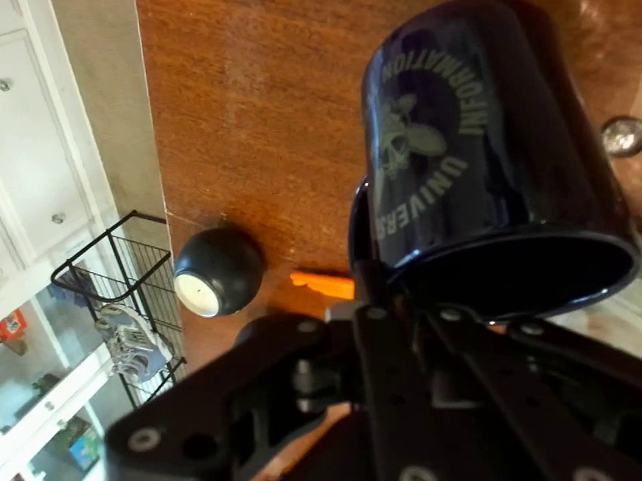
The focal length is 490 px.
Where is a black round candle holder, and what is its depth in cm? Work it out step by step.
Position in the image: (219, 271)
Endpoints: (187, 240), (250, 303)
Size in pixels = sqrt((250 - 187)**2 + (303 - 240)**2) = 89 px
Actual size ~ 6.7 cm
Depth = focal length * actual size / size in pixels = 490 * 6.7 / 89 = 36.9 cm
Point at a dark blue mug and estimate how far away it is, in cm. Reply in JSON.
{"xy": [483, 134], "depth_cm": 14.2}
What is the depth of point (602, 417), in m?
0.106
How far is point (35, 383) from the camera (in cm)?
196.8
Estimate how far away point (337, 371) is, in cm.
12.3
